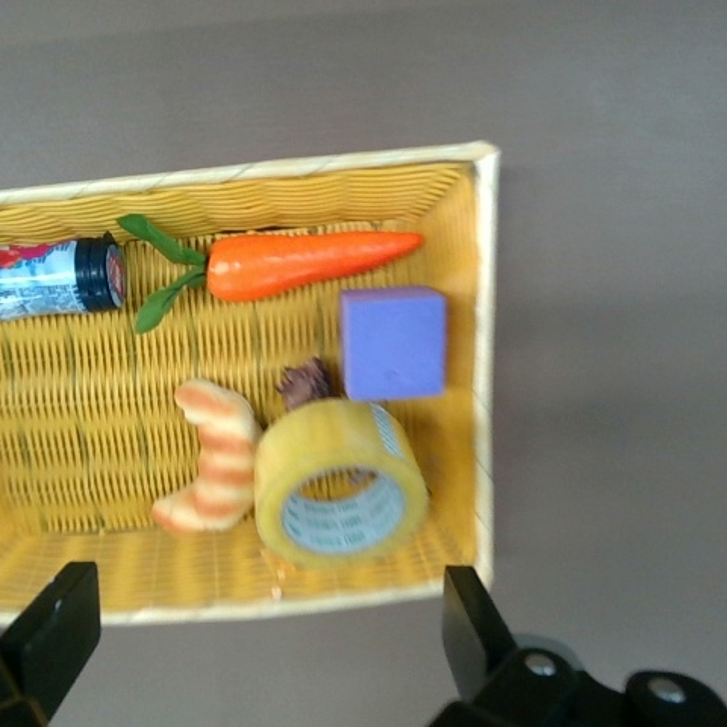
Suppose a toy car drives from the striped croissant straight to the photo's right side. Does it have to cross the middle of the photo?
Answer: Yes
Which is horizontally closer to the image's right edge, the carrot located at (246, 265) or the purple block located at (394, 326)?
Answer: The purple block
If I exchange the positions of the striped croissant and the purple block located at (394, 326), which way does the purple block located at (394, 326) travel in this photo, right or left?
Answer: Left
